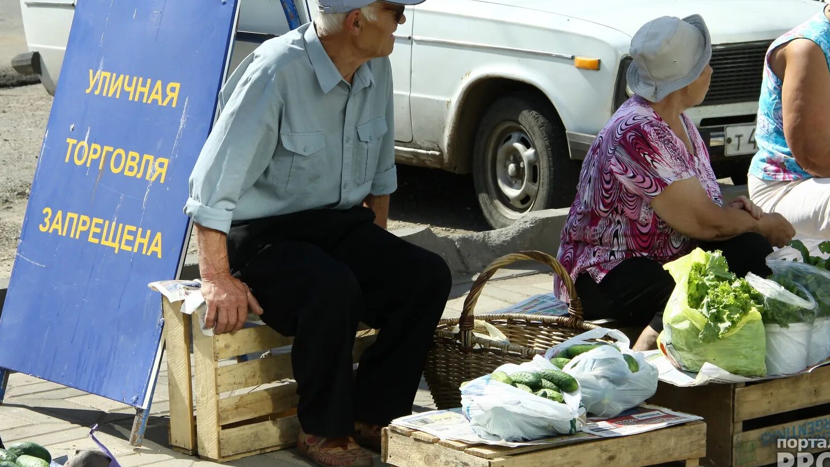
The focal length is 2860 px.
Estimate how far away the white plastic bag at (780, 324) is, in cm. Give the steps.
Edge pixels: (769, 279), (791, 374)
Actual size ≈ 28.3 cm
Size in pixels = √((791 − 769)² + (374 − 279)²) = 98 px
Distance from the camera = focal length × actual size / size in pixels = 2860 × 28.3 / 98 = 825.9 cm
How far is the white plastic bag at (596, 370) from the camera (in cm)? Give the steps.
Edge pixels: (580, 333), (634, 406)
Actual size ≈ 25.4 cm
Size in pixels = √((634 − 580)² + (406 − 333)²) = 91 px
Distance from the camera = focal length × actual size / size in pixels = 2860 × 25.4 / 91 = 798.3 cm
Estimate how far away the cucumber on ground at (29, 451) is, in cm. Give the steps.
Edge pixels: (7, 447), (51, 457)
Actual size ≈ 10.8 cm
Size in pixels = √((51 − 7)² + (457 − 447)²) = 45 px
Distance from the camera = focal length × actual size / size in pixels = 2860 × 10.8 / 45 = 686.4 cm
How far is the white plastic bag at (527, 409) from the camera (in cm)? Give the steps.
Edge pixels: (461, 398), (581, 398)
Actual size ≈ 31.6 cm
Size in pixels = 581 − 461 = 120 px
Distance from the camera = focal length × actual size / size in pixels = 2860 × 31.6 / 120 = 753.1 cm
